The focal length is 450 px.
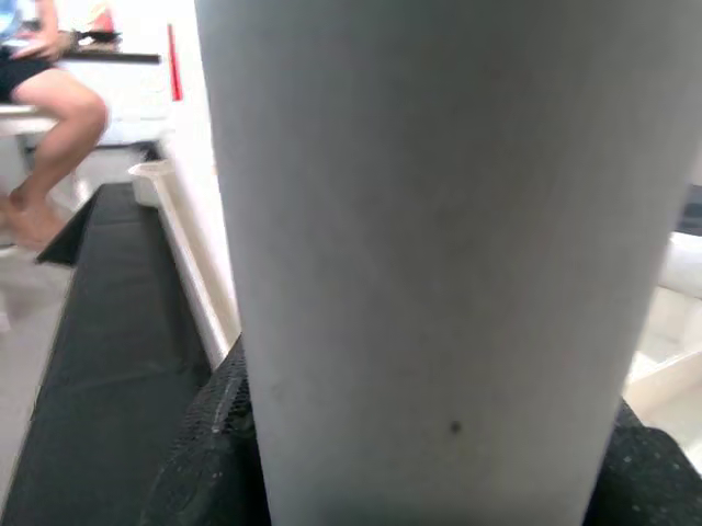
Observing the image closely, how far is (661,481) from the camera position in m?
0.06

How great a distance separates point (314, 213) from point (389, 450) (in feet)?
0.10

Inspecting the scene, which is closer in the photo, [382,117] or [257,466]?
[382,117]

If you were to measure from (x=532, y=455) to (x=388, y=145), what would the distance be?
0.139ft

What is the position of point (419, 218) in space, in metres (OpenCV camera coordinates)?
(0.007, -0.004, 0.045)

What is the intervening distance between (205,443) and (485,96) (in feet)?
0.19

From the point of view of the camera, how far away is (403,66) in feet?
0.13

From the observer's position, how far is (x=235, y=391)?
0.07 metres

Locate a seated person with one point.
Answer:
(43,110)

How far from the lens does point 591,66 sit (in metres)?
0.04

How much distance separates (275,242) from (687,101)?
0.146ft

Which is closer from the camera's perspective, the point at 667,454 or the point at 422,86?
the point at 422,86

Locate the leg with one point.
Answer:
(439, 251)

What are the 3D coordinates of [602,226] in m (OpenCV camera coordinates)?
(0.026, -0.003, 0.046)

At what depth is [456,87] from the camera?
0.04 metres

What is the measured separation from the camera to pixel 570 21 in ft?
0.12

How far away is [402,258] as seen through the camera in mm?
47

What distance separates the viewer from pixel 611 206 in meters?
0.04

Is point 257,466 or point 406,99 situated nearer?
point 406,99
